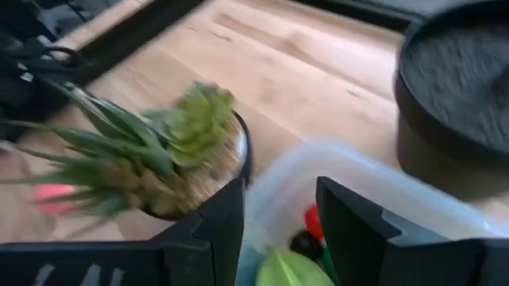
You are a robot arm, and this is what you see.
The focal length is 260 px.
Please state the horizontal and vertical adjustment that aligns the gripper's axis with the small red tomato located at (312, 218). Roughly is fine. Jog 1 in right and 2 in down.
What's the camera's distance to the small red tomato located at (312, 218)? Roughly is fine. Estimated at 7 in.
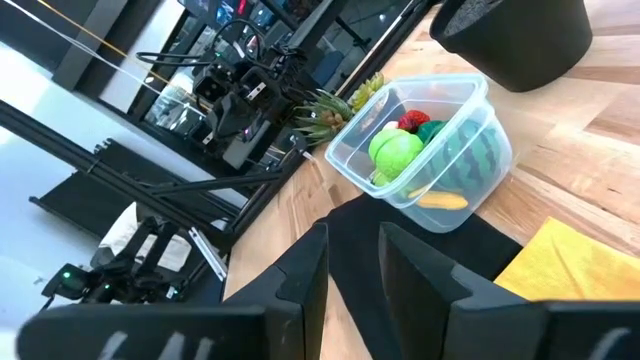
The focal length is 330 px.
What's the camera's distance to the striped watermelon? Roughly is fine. Estimated at 10 in.
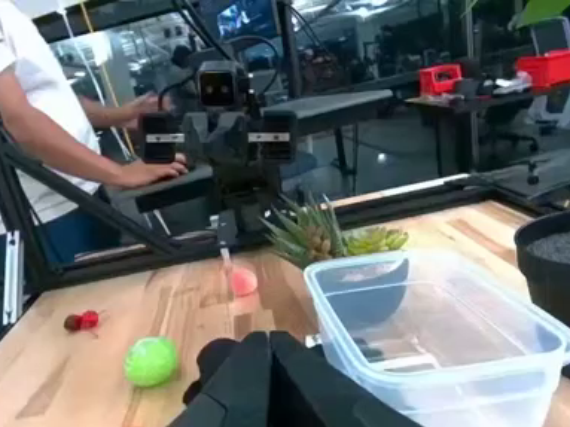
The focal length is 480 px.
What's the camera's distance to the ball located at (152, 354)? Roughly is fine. Estimated at 17 in.
